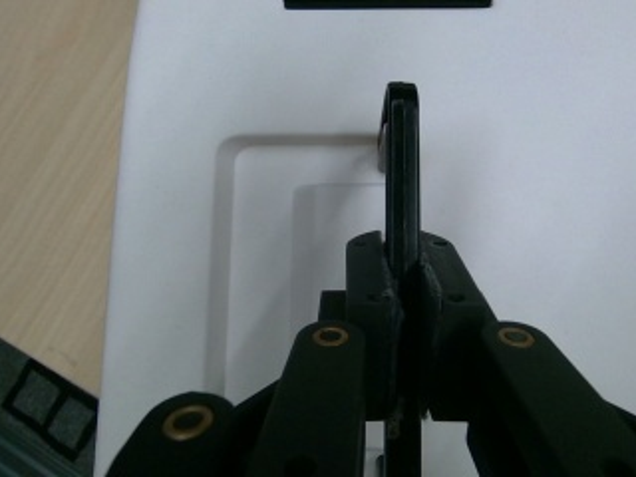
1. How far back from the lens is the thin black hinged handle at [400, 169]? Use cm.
8.0
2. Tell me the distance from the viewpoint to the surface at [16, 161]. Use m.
0.292
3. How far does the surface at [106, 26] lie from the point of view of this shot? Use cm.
29.3
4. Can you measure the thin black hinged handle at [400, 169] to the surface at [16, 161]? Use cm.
29.7
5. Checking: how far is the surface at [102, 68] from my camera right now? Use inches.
11.4
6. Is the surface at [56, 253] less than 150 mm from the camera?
no
